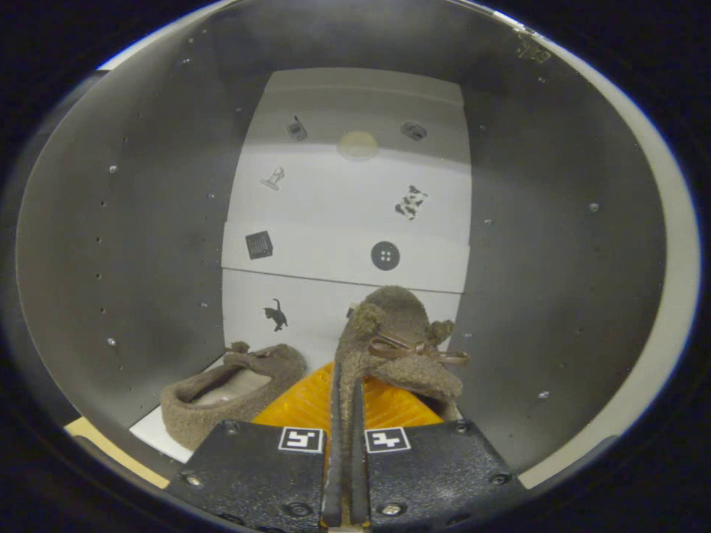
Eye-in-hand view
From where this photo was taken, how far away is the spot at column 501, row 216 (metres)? Approximately 0.243 metres.
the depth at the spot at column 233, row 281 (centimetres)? Approximately 31.7 centimetres.
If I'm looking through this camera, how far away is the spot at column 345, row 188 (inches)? Approximately 12.2 inches.
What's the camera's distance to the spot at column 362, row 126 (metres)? Approximately 0.302 metres.
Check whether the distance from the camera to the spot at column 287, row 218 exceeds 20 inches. Nope.
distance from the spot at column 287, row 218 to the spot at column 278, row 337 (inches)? Approximately 7.8 inches.
